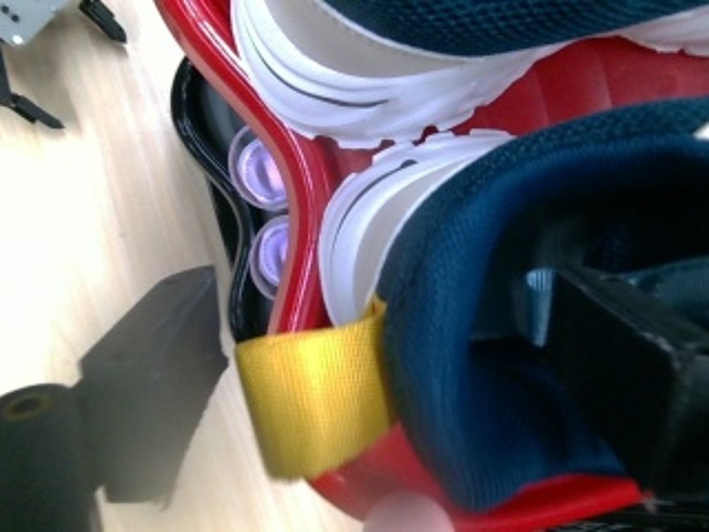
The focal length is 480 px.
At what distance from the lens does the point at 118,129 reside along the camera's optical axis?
16.99 inches

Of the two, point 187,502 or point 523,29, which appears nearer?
point 523,29

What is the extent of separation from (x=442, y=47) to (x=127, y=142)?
407 mm

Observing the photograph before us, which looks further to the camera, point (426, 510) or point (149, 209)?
point (149, 209)

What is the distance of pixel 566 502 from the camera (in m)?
0.173

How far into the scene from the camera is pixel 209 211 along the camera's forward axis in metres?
0.458

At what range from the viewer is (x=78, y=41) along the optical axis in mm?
419

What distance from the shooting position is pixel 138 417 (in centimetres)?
6.8

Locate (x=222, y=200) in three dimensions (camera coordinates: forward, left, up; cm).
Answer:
(45.5, 12.5, 6.2)

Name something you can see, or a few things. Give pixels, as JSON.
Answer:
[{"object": "navy heel collar", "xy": [473, 366]}]

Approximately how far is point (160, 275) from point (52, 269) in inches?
3.62

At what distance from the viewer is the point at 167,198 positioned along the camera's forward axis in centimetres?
44.6

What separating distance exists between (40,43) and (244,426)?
1.302 ft

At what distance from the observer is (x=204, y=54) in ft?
0.520

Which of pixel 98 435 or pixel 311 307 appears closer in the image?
pixel 98 435

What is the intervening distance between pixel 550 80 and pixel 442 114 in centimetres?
3.7

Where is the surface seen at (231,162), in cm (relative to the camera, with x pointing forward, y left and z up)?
(33.3, 8.6, 7.2)

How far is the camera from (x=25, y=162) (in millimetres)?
411
